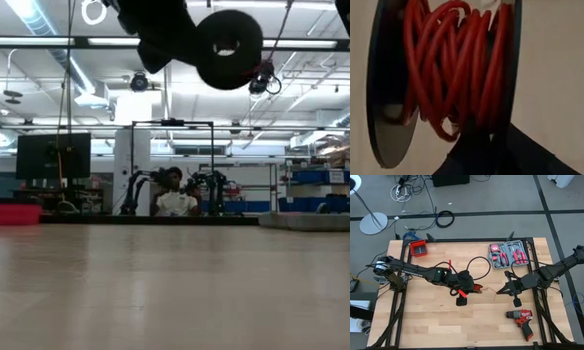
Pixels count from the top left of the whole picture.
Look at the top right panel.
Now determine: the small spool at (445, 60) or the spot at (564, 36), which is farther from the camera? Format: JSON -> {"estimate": "spot at (564, 36)"}
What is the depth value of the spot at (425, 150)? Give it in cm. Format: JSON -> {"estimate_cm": 27.1}
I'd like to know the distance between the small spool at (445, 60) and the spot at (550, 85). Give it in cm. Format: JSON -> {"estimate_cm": 22.0}
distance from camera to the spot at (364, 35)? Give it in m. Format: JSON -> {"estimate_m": 0.311}
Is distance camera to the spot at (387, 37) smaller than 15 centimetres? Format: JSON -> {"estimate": true}
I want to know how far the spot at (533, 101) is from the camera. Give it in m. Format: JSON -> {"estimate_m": 0.291}
